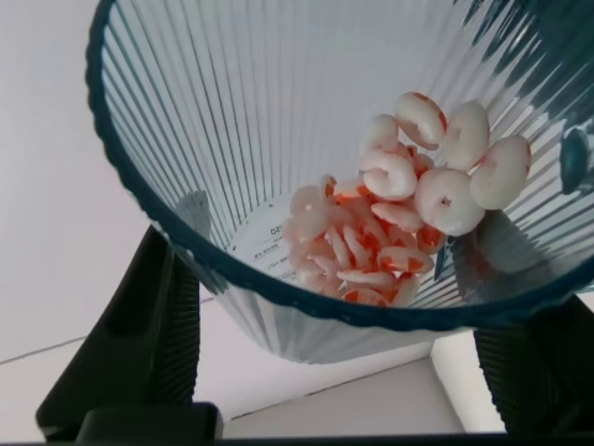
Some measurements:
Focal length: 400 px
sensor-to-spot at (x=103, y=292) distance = 35.6cm
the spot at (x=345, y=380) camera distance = 72.5cm
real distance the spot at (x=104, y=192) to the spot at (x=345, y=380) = 58.5cm
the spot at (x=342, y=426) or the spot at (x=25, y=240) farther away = The spot at (x=342, y=426)
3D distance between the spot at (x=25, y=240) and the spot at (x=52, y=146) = 9.0cm
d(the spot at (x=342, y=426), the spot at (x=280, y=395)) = 11.8cm
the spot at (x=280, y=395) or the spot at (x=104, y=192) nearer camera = The spot at (x=104, y=192)
